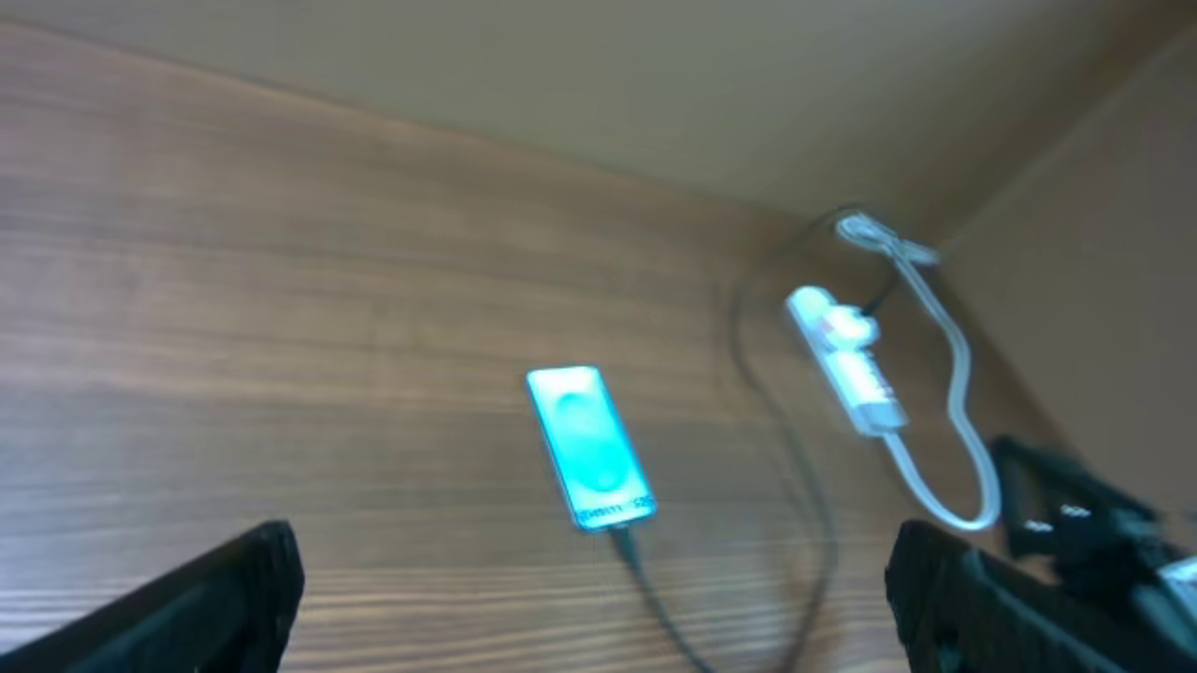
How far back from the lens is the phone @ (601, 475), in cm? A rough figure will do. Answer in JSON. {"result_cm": 48}
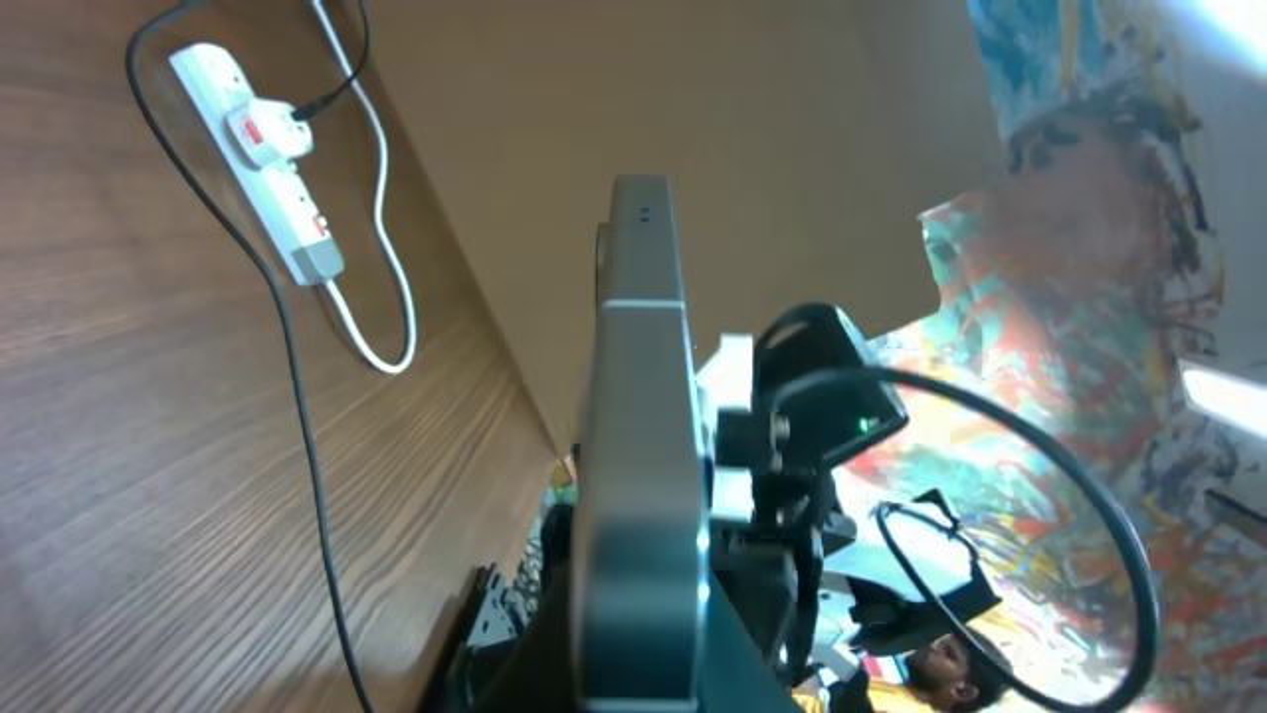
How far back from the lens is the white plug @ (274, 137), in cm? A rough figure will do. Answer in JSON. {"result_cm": 51}
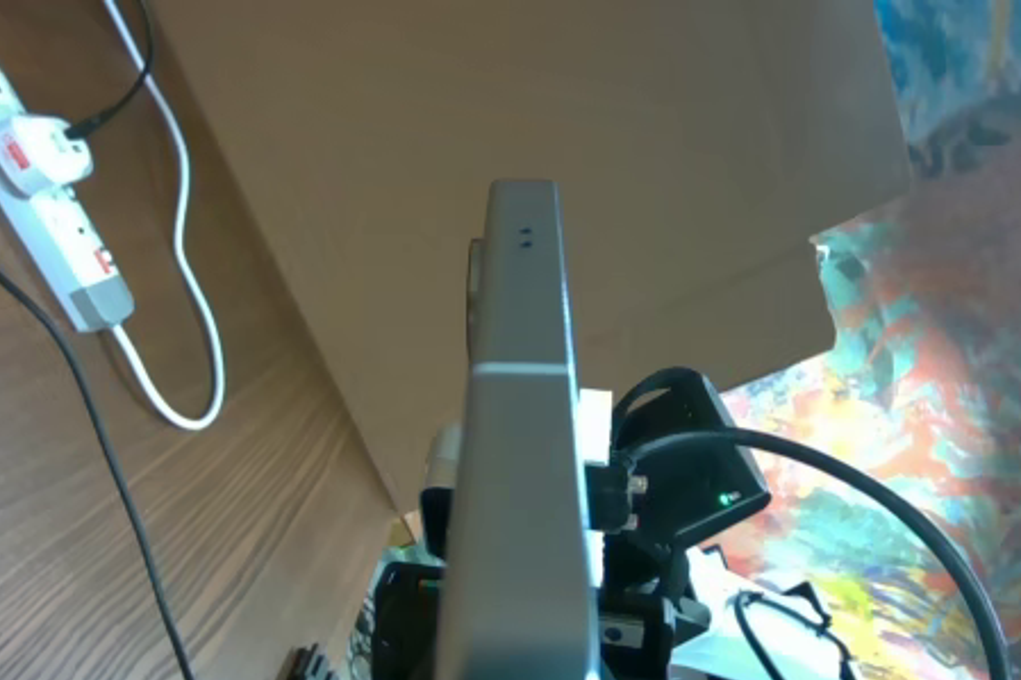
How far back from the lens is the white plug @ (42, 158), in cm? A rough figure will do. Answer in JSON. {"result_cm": 49}
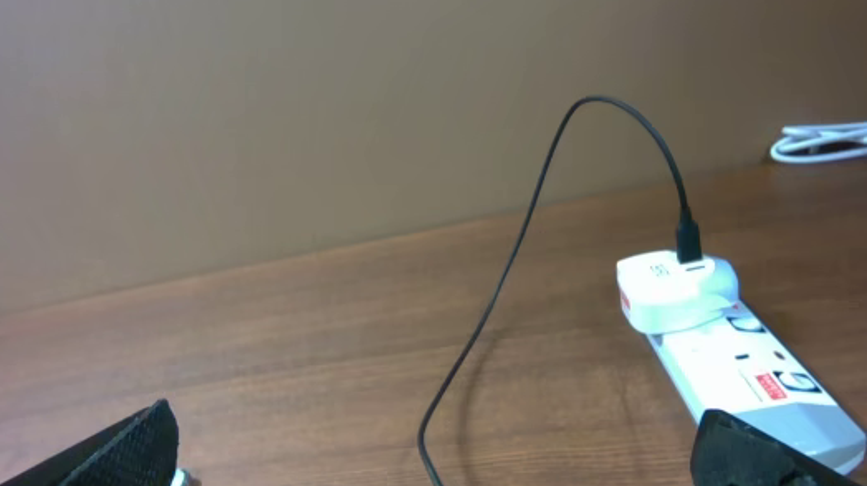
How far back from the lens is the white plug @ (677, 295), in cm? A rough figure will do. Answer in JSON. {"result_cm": 33}
